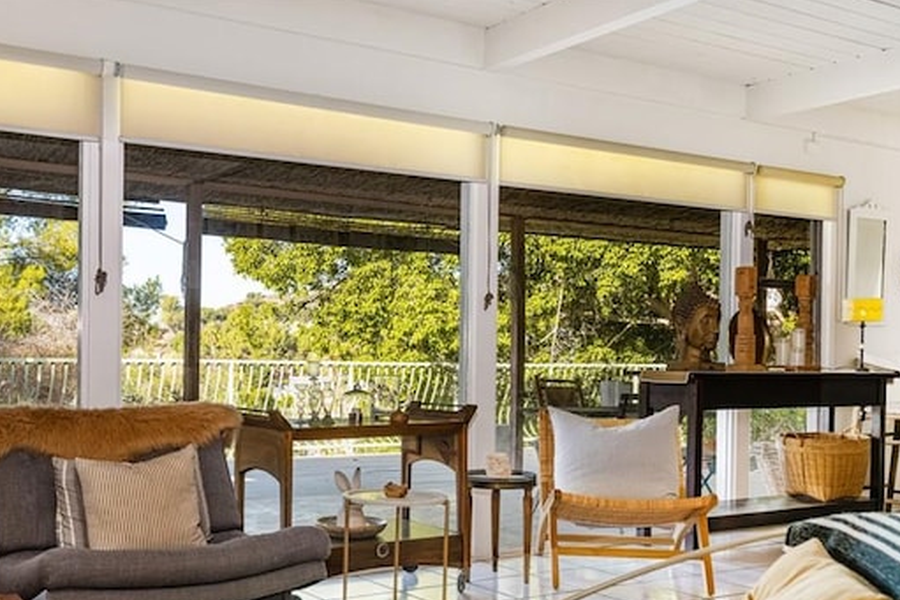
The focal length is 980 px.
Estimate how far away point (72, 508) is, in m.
3.441
